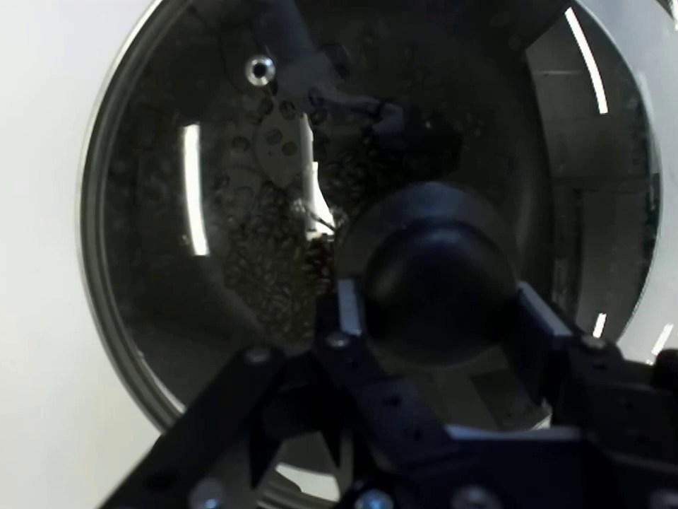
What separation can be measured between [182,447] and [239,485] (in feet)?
0.05

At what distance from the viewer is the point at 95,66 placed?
0.31m

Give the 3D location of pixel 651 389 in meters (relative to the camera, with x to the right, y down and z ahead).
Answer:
(0.062, 0.027, 0.103)

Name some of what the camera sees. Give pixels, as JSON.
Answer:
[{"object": "glass lid", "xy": [150, 340]}]

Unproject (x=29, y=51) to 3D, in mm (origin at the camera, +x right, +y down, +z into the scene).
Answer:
(-183, -120, 304)

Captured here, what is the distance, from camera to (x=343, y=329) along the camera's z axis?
136mm

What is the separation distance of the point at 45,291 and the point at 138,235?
16.8 centimetres

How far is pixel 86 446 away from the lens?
380 mm

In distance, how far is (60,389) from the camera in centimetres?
36.6

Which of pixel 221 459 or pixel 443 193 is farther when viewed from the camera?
pixel 443 193

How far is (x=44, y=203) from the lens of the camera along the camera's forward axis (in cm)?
32.9

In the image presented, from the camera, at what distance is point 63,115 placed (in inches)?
12.37

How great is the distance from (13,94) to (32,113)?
0.048 ft

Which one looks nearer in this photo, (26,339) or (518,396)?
(518,396)

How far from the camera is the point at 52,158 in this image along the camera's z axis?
32.1 cm

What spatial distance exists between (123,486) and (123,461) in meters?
0.35

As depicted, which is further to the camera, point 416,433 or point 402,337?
point 402,337

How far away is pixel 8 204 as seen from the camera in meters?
0.33
